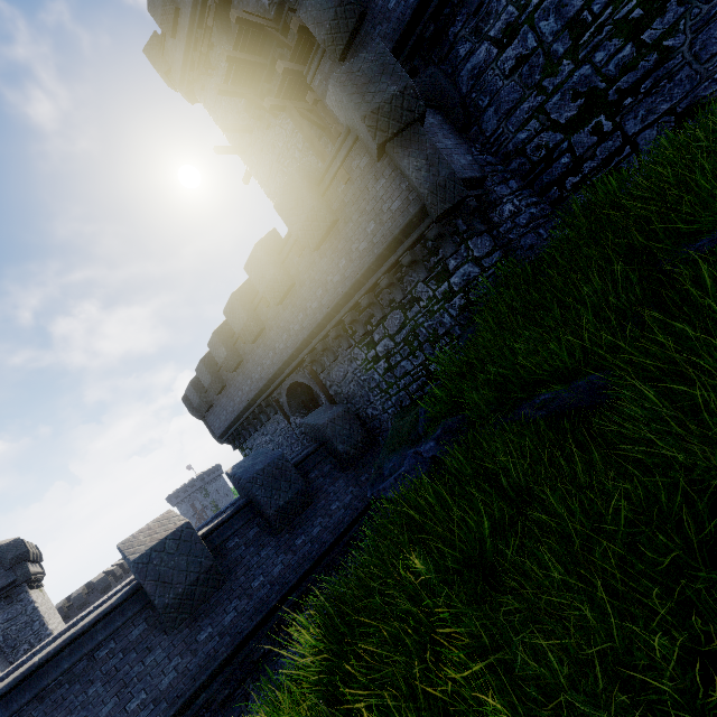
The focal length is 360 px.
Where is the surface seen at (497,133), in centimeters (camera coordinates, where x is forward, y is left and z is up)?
(966, -376, 605)

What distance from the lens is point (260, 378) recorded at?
640 inches

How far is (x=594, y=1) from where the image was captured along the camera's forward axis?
25.1ft

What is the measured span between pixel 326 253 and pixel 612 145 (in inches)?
295

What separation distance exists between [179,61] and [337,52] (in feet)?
42.2

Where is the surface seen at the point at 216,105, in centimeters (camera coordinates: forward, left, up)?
(1856, 734, 1308)

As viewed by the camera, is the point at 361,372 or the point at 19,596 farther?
the point at 19,596

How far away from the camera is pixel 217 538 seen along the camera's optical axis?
9305 millimetres

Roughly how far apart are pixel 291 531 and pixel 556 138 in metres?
12.6

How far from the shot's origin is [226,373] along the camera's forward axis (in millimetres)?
18281

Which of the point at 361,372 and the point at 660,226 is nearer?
the point at 660,226

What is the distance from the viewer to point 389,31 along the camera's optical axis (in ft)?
32.6

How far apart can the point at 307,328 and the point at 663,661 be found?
1144 cm

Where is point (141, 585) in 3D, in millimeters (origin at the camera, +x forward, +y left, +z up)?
(8117, 4908, -5137)

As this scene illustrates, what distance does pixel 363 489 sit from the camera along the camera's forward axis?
1224 cm

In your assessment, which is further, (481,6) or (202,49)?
(202,49)

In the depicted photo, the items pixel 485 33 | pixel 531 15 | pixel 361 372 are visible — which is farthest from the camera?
pixel 361 372

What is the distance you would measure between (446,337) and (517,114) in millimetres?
5977

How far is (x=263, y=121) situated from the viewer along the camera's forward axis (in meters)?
16.8

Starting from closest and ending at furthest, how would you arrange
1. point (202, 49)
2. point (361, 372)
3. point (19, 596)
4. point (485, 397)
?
1. point (485, 397)
2. point (361, 372)
3. point (202, 49)
4. point (19, 596)

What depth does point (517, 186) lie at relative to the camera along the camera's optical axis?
371 inches

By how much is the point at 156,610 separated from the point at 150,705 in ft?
5.44

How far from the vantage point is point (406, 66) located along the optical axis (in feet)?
33.2
